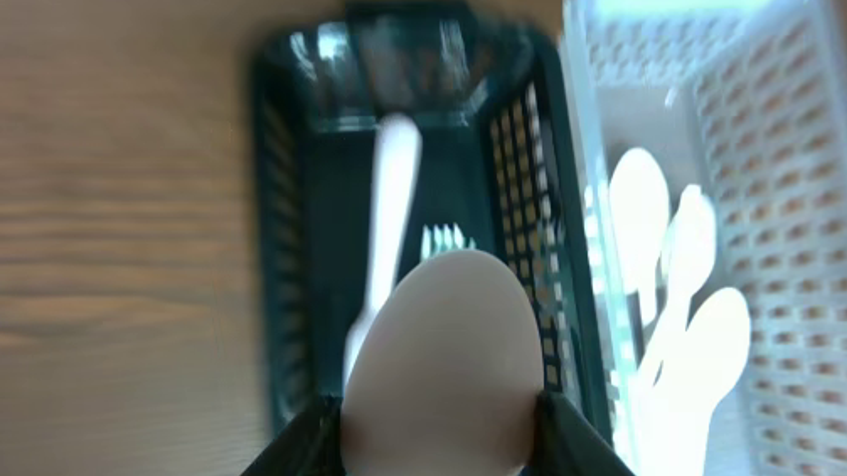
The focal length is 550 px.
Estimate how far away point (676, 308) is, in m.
0.306
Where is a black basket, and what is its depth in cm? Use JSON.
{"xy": [450, 68], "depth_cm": 25.7}
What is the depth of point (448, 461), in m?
0.086
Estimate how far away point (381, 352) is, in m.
0.089
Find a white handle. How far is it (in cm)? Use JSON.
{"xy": [398, 147], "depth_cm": 28.8}
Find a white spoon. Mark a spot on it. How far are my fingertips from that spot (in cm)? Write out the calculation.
Where the fingertips would meet: pixel (426, 424), depth: about 9.5 cm
White spoon: pixel (447, 379), depth: about 8.7 cm
Ahead = object depth - fingertip depth = 8.7 - 9.5 = -0.8 cm
Right of the fingertips: about 0.3 cm
Down from the fingertips: about -1.0 cm
Total distance = sqrt(ahead^2 + right^2 + down^2) = sqrt((-0.8)^2 + 0.3^2 + (-1.0)^2) = 1.3 cm
